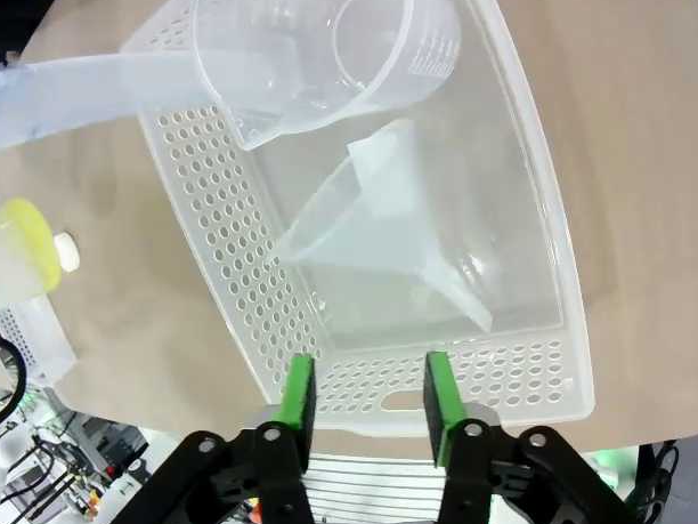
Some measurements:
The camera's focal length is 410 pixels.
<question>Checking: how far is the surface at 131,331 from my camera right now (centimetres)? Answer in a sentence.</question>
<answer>From where the picture was taken, the surface at 131,331 is about 47.5 centimeters away.</answer>
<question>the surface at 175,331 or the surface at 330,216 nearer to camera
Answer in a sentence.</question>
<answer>Measured from the camera, the closer of the surface at 175,331 and the surface at 330,216 is the surface at 330,216.</answer>
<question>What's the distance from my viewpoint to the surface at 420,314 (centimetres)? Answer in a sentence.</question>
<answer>From where the picture was taken, the surface at 420,314 is about 29.3 centimeters away.</answer>
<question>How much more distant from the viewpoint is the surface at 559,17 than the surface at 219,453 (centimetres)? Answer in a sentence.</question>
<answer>The extra depth of the surface at 559,17 over the surface at 219,453 is 8.9 centimeters.</answer>
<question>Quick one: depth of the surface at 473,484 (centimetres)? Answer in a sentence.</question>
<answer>The camera is separated from the surface at 473,484 by 8.1 centimeters.</answer>
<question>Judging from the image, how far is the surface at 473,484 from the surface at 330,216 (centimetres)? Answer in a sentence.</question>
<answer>The 3D distance between the surface at 473,484 and the surface at 330,216 comes to 23.2 centimeters.</answer>
